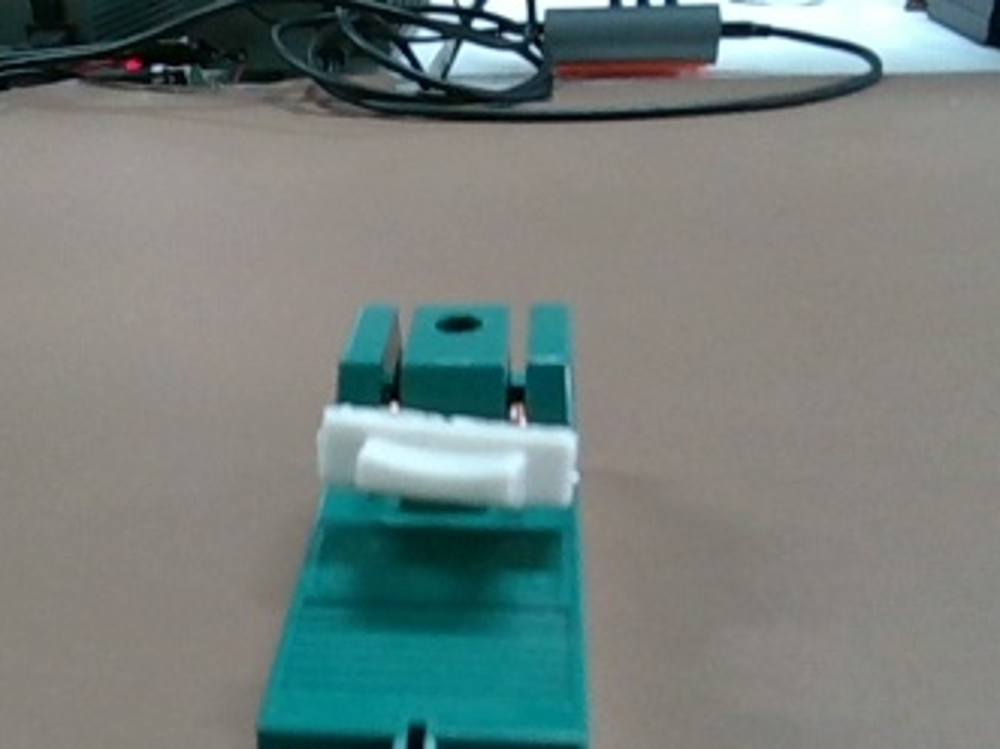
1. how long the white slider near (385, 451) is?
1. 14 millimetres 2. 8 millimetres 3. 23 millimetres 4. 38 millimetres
4.
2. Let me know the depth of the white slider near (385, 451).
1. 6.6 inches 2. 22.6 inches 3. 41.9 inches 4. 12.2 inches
1.
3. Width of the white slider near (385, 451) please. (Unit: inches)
0.5 inches
